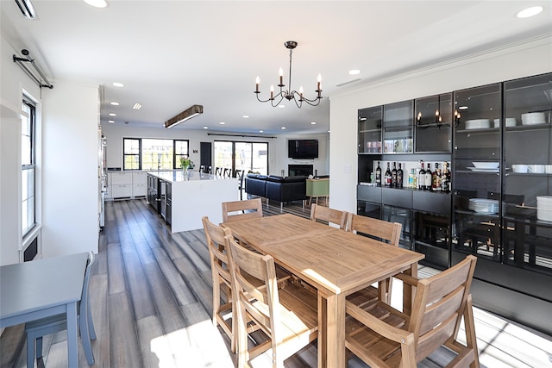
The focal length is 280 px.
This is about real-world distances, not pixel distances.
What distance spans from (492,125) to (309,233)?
207 centimetres

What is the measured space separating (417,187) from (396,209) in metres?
0.38

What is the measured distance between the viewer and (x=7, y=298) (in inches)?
53.4

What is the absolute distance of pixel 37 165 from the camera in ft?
11.7

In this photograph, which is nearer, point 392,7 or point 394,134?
point 392,7

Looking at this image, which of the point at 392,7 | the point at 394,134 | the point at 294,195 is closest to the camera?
the point at 392,7

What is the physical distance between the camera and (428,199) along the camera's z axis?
3086 mm

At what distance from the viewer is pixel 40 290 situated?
1.44 m

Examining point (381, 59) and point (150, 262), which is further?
point (150, 262)

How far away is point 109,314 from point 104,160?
616 cm

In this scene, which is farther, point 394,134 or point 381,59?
point 394,134

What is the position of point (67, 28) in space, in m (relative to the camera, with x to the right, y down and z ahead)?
(-1.71, -1.28, 2.27)

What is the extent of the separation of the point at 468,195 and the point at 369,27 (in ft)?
6.27

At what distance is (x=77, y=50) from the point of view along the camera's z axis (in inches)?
108

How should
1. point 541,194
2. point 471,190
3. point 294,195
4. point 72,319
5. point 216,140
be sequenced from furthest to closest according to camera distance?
point 216,140
point 294,195
point 471,190
point 541,194
point 72,319

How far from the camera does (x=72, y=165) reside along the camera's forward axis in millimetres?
3826

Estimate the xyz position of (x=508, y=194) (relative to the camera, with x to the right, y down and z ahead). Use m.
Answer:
(2.11, 0.09, 2.50)

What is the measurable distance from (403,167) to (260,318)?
9.77 feet

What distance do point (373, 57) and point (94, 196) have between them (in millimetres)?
4099

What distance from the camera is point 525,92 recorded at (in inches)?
94.7

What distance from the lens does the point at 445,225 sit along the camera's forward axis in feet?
9.74

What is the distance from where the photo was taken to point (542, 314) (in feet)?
7.36

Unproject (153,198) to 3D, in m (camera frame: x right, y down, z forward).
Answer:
(-3.24, 0.39, 7.35)
